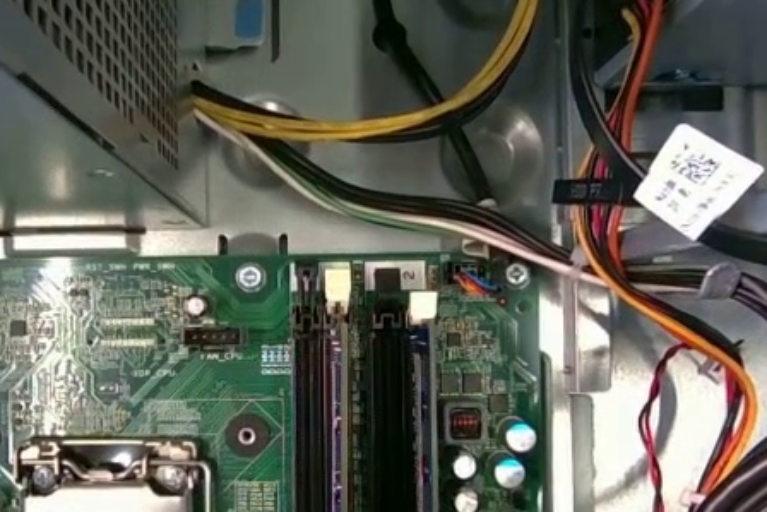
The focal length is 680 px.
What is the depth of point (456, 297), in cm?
18.6
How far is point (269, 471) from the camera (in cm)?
18.5
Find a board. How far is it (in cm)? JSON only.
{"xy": [47, 345], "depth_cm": 18.8}
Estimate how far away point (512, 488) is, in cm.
17.8
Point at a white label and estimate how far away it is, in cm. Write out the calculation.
Position in the image: (697, 180)
Edge pixels: (658, 156), (731, 206)
Apparent size = √((731 - 658)² + (206 - 156)²) = 88 px
Physical size ≈ 1.3 cm
Distance = focal length × physical size / apparent size = 680 × 1.3 / 88 = 10.0 cm
